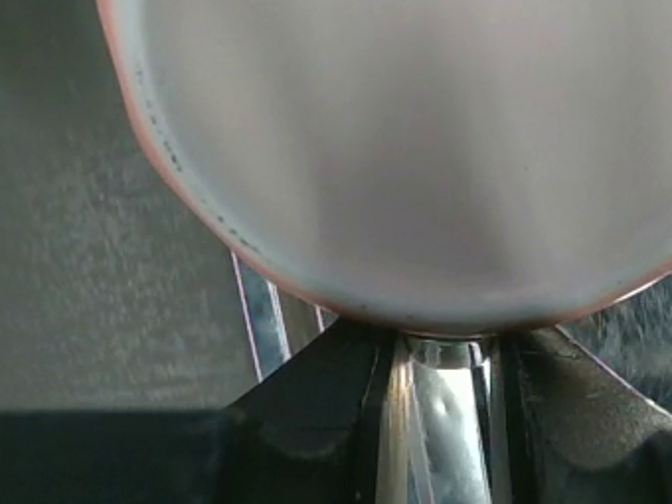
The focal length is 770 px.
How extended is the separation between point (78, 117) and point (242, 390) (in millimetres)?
97

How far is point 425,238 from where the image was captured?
8.9 centimetres

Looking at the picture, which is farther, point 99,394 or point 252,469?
point 99,394

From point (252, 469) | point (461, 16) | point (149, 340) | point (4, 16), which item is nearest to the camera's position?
point (252, 469)

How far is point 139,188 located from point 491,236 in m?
0.172

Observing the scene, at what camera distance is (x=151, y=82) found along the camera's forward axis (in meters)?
0.086

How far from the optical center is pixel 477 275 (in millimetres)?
90

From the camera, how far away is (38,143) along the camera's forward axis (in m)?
0.239

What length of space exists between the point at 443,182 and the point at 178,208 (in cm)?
16.7

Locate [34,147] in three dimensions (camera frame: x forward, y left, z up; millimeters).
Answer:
(240, 88, 31)

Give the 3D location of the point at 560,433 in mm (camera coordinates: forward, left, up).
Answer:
(70, -21, -17)

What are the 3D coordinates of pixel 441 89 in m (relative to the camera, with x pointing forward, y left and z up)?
(0.082, -0.011, 0.017)

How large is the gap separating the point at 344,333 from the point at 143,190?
149mm

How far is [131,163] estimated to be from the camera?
238 mm

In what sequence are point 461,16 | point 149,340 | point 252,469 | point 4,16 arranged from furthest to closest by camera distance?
point 149,340 → point 4,16 → point 461,16 → point 252,469

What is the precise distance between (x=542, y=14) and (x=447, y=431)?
7.67 inches

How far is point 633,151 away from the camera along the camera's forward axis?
0.082 meters

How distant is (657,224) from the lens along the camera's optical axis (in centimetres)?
8.4

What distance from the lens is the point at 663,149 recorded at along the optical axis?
0.266 ft

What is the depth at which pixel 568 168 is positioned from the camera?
83 millimetres

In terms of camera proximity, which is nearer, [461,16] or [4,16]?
[461,16]

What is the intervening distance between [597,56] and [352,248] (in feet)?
0.114
